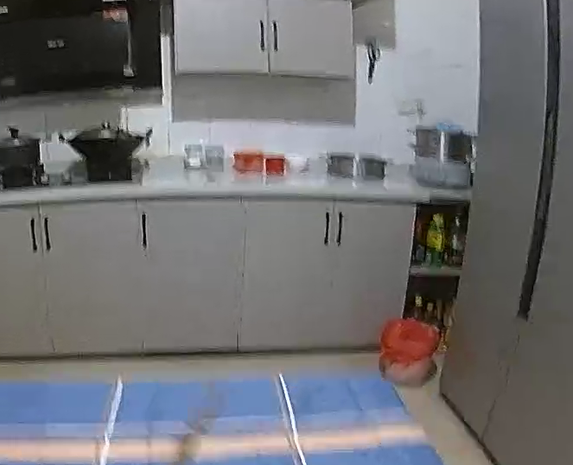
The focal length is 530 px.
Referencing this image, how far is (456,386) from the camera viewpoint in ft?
6.369

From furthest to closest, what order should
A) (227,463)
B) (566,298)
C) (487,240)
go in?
(487,240) → (566,298) → (227,463)

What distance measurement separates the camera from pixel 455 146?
2.372 metres

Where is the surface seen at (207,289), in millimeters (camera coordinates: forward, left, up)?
(2177, 326, -235)

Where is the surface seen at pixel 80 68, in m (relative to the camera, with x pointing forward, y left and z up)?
(2.190, 0.873, 0.771)

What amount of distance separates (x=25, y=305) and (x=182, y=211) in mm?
772

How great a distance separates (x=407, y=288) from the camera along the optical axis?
2.404 metres

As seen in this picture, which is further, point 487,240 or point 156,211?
point 156,211

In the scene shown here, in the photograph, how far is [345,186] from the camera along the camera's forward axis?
7.624 ft

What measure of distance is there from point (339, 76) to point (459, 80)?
84.5 centimetres

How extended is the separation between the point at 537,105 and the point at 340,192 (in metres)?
0.950

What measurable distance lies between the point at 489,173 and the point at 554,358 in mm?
674

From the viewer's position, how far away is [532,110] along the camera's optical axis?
5.014ft

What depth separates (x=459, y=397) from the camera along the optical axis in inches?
75.27

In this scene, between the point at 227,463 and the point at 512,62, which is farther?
the point at 512,62

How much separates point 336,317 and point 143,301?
0.854 m

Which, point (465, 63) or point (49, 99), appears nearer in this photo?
point (49, 99)

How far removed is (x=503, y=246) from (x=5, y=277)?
1.903m

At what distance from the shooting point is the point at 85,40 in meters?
2.125

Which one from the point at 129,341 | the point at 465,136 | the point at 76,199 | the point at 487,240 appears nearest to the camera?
the point at 487,240

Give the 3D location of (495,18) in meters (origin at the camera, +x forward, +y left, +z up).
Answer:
(1.655, -0.754, 0.764)

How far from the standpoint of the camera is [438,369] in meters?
2.275

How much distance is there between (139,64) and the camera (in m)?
2.266
